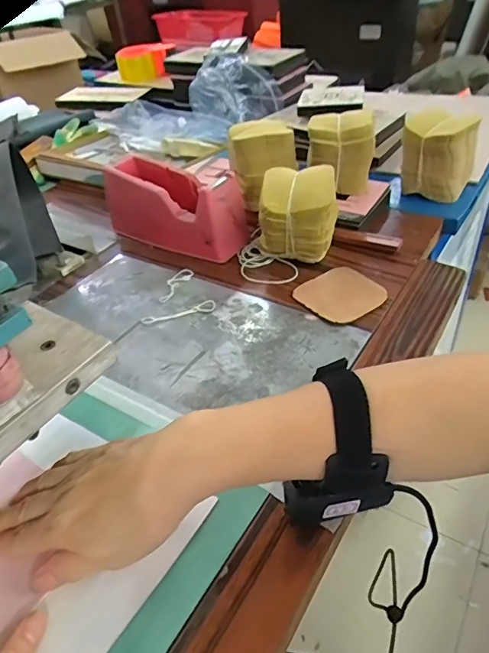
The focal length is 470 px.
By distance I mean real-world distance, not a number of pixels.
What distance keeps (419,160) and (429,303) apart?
0.232m

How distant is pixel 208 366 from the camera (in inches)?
17.67

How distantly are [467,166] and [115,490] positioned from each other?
600mm

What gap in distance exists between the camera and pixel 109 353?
33.0 cm

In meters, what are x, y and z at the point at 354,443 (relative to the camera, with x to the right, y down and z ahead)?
(0.061, 0.065, 0.263)

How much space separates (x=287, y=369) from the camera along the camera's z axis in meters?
0.437

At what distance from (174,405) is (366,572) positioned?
729 mm

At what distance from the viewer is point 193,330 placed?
0.489 m

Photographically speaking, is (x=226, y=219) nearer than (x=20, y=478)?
No

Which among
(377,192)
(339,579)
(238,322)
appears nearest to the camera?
(238,322)

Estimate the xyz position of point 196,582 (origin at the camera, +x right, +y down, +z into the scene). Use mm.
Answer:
(-30, 163, 300)

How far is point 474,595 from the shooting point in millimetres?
970

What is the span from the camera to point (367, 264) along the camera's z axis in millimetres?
556

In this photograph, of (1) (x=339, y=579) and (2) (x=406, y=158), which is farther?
(1) (x=339, y=579)

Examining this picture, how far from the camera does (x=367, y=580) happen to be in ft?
3.050

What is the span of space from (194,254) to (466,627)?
3.032ft

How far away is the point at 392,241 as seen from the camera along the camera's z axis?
56.6 cm

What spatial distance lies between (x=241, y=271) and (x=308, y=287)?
9.5cm

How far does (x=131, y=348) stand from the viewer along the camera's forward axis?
479mm

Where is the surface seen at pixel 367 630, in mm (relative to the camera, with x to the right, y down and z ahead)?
(240, 596, 922)

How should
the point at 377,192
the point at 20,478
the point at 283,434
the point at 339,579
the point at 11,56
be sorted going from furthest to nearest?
the point at 11,56 → the point at 339,579 → the point at 377,192 → the point at 20,478 → the point at 283,434

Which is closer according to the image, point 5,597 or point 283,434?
point 283,434

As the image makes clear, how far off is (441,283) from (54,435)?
42.1 centimetres
